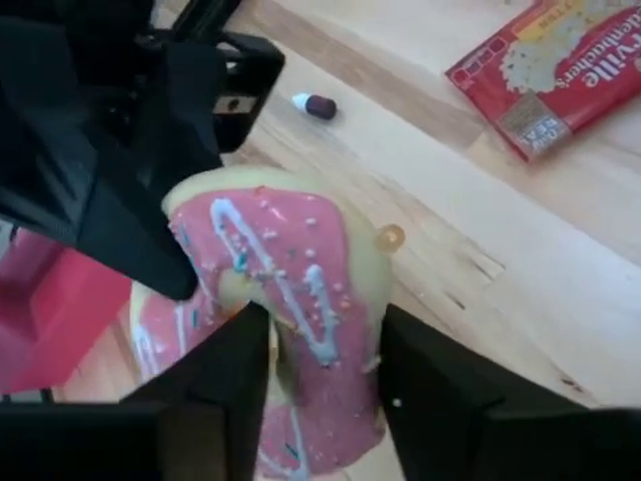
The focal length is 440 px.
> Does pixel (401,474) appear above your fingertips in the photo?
No.
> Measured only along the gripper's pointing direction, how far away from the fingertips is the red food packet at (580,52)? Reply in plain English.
About 20.8 cm along the axis.
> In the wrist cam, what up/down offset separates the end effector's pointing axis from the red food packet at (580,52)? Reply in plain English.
The red food packet at (580,52) is 7.3 cm up.
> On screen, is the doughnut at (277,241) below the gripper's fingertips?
No.
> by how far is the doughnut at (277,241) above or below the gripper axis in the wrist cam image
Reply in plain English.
Approximately 2.4 cm up.
